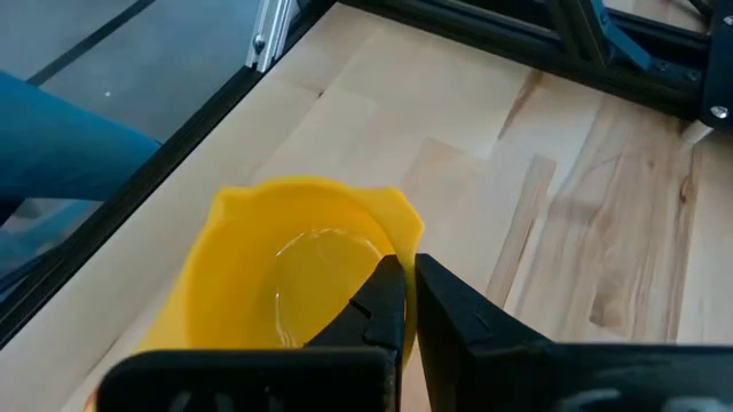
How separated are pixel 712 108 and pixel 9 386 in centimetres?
44.0

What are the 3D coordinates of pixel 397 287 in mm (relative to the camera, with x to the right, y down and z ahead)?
(5, 18, 81)

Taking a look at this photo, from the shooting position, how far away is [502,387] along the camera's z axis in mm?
48

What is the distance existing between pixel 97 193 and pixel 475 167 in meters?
0.69

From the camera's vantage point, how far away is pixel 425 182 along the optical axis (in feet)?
0.81

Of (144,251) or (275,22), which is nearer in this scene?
(144,251)

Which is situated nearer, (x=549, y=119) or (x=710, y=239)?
(x=710, y=239)

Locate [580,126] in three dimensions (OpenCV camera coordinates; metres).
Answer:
(0.150, -0.059, 0.270)

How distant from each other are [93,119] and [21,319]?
1.825 ft

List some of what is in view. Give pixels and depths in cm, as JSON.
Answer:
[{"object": "yellow measuring cup", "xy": [292, 275], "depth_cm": 13.3}]

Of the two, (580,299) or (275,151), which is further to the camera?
(275,151)

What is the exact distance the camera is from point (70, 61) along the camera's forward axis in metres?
1.50

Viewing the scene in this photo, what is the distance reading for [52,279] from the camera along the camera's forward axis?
0.21m

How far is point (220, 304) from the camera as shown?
117 mm

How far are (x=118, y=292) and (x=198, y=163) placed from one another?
0.09 meters

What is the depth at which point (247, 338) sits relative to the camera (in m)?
0.12

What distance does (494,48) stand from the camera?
304 millimetres

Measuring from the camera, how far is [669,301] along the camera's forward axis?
0.680 feet
